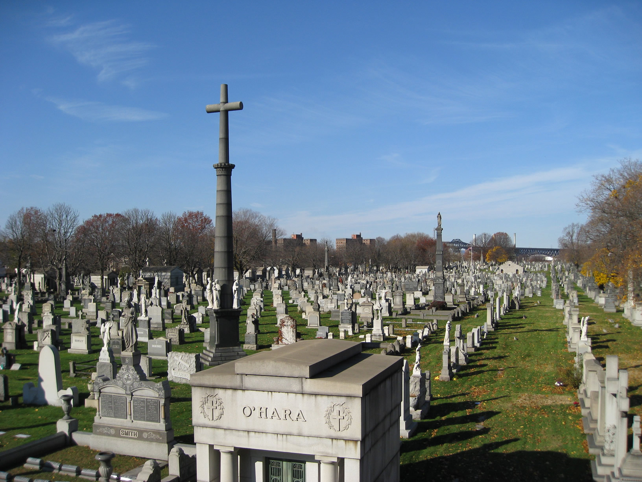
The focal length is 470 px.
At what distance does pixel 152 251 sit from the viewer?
63125 millimetres

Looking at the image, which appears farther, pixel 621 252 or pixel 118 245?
pixel 118 245

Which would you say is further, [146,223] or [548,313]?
[146,223]

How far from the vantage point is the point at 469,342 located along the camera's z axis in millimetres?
18391

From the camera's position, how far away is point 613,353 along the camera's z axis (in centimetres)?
1664

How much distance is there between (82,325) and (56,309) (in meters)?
17.0

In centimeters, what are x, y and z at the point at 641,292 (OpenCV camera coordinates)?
(1732, 278, 2536)

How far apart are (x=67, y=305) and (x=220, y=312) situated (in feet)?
70.5

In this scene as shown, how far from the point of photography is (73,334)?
61.9ft

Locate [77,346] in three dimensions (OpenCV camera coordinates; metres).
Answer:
(-9.68, 4.19, 18.64)

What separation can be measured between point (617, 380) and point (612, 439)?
0.95 meters

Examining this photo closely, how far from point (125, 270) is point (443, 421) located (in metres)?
55.1

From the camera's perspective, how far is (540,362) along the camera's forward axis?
633 inches

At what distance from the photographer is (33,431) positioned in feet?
32.1

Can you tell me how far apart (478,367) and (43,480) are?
508 inches

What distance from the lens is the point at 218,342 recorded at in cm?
1559

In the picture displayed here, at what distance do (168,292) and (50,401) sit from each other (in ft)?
96.5

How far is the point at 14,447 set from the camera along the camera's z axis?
8.62m

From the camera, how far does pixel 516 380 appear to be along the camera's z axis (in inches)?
543

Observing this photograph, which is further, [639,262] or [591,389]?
[639,262]

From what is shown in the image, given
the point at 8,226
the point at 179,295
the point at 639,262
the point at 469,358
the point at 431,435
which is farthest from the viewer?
the point at 8,226

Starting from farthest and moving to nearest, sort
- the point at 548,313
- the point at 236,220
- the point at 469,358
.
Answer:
the point at 236,220
the point at 548,313
the point at 469,358

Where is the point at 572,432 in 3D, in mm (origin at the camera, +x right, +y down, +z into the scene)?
(5139, 3908, 9586)
